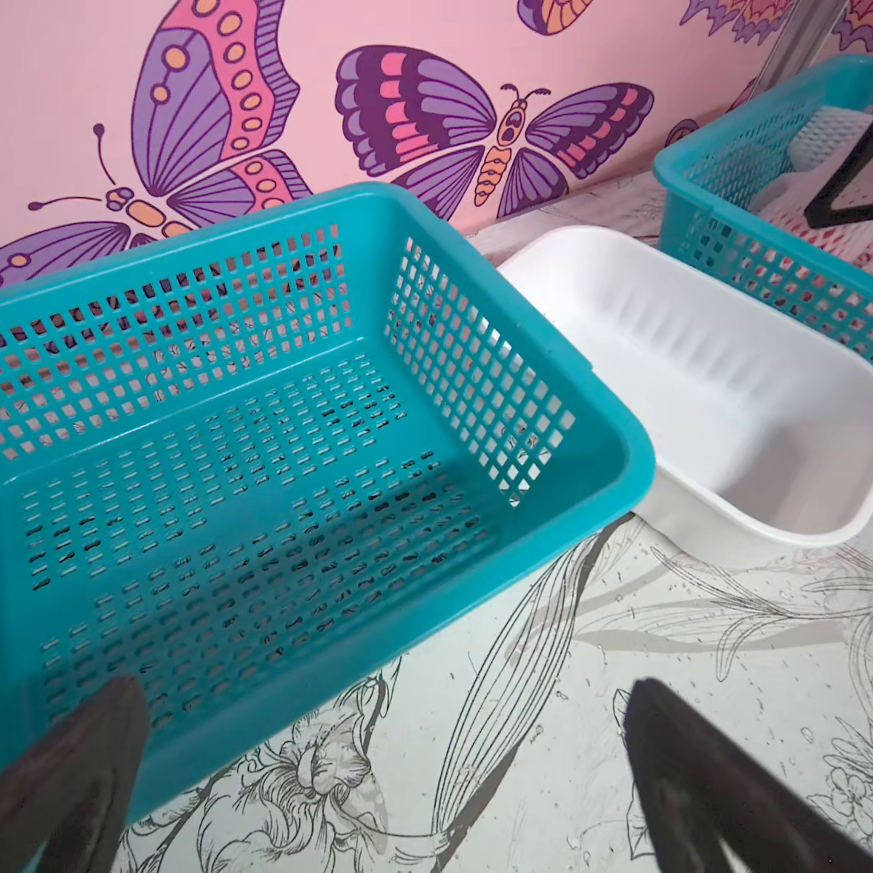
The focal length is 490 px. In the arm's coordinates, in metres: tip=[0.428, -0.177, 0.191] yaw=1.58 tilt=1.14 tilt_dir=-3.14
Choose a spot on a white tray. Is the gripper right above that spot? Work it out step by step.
White tray: at (772, 420)
Where the gripper would land: (385, 788)
Gap right in the picture ≈ 0.278 m
Gap up in the picture ≈ 0.201 m
Picture right, in the arm's axes = (cos(yaw), sin(yaw)) = (cos(1.58), sin(1.58)) = (-0.009, 1.000)
Picture up, in the arm's axes = (-sin(yaw), cos(yaw)) = (-1.000, -0.009)
Move = gap right × picture right + gap up × picture up = 0.278 × (-0.009, 1.000) + 0.201 × (-1.000, -0.009) = (-0.204, 0.276) m
Goal = tip + move = (0.428, -0.177) + (-0.204, 0.276) = (0.224, 0.099) m
Length of the move = √((-0.204)² + 0.276²) = 0.343 m
Lined up (within 0.02 m)? 0.343 ≥ 0.02, so no
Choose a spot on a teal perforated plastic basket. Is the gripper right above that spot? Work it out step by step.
Teal perforated plastic basket: at (200, 465)
Where the gripper would land: (385, 788)
Gap right in the picture ≈ -0.124 m
Gap up in the picture ≈ 0.168 m
Picture right, in the arm's axes = (cos(yaw), sin(yaw)) = (cos(1.58), sin(1.58)) = (-0.009, 1.000)
Picture up, in the arm's axes = (-sin(yaw), cos(yaw)) = (-1.000, -0.009)
Move = gap right × picture right + gap up × picture up = -0.124 × (-0.009, 1.000) + 0.168 × (-1.000, -0.009) = (-0.167, -0.126) m
Goal = tip + move = (0.428, -0.177) + (-0.167, -0.126) = (0.261, -0.303) m
Length of the move = √((-0.167)² + (-0.126)²) = 0.209 m
Lined up (within 0.02 m)? 0.209 ≥ 0.02, so no
